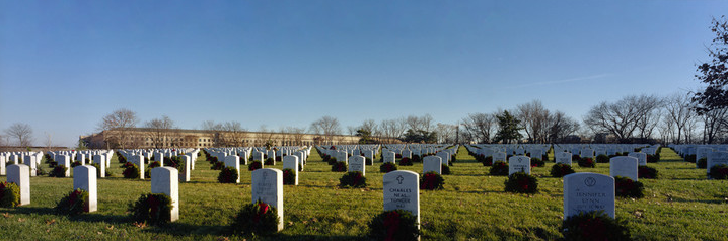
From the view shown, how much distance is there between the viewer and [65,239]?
5587 mm

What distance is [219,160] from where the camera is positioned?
69.6 ft

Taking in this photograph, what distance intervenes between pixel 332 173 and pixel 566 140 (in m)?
73.5

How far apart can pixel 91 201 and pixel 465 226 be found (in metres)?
8.12

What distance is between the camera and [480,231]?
231 inches

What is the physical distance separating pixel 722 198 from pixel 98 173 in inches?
884

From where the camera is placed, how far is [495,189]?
35.1ft

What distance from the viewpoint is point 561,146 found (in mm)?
41267

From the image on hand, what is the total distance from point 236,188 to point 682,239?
1112cm

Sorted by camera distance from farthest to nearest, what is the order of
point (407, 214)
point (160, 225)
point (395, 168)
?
point (395, 168), point (160, 225), point (407, 214)

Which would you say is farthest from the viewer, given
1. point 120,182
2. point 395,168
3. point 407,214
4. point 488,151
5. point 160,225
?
point 488,151

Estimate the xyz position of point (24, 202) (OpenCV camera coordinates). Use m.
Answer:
(-8.52, 2.05, 8.37)

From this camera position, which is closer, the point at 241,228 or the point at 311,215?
the point at 241,228

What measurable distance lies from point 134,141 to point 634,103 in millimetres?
98745

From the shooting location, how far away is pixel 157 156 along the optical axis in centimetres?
2209

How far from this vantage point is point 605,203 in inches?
208

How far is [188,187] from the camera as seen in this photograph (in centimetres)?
1132

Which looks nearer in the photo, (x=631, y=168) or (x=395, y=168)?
(x=631, y=168)

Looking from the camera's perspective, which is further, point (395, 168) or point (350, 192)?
point (395, 168)

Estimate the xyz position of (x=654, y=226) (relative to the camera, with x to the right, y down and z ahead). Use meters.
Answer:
(5.20, 1.90, 5.94)

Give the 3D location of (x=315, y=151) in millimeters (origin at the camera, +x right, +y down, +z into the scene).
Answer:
(-6767, 4361, 46825)

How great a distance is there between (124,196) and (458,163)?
18933 millimetres

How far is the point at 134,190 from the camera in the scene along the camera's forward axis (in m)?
10.5
